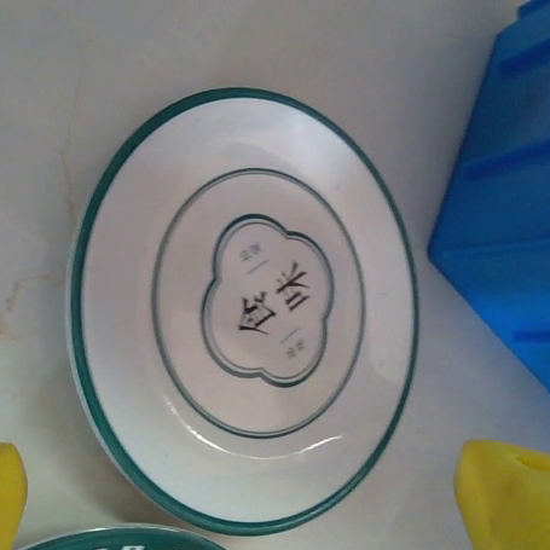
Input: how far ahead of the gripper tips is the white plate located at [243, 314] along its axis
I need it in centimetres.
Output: Along where the gripper points, the separation between its tips and the white plate located at [243, 314] is 10.6 centimetres.
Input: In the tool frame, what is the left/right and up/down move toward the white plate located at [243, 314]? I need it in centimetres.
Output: To line the gripper up with the white plate located at [243, 314] in its own frame, it should move 0.3 centimetres right and 2.4 centimetres down.
